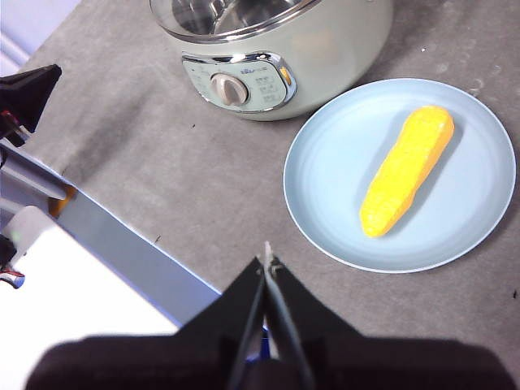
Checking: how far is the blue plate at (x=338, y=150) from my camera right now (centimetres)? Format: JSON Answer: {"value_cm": 38.4}
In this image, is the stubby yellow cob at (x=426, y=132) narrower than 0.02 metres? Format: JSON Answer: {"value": false}
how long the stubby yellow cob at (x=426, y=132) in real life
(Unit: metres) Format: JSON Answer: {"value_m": 0.130}
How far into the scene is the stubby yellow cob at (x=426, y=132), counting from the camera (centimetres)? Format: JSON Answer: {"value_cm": 32.0}
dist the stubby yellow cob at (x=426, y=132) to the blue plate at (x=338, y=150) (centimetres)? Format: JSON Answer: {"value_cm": 9.1}
